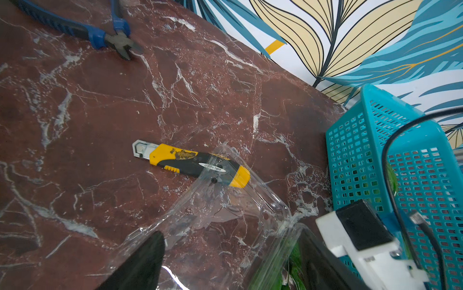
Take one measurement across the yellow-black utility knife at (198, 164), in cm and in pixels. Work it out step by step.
True size ≈ 15.8 cm
Edge pixels: (132, 148), (250, 177)
Size in the image = √((250 - 132)² + (177 - 148)²) = 122 px
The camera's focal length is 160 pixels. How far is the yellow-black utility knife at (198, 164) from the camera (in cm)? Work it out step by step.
Distance from the camera = focal length · true size / size in the image = 160 · 15.8 / 122 = 20.7 cm
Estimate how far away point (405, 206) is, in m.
0.362
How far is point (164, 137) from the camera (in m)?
0.226
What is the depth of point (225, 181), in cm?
21.8
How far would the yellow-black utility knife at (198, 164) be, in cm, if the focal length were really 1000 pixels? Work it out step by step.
Distance from the camera = focal length · true size / size in the image = 1000 · 15.8 / 122 = 129.5 cm
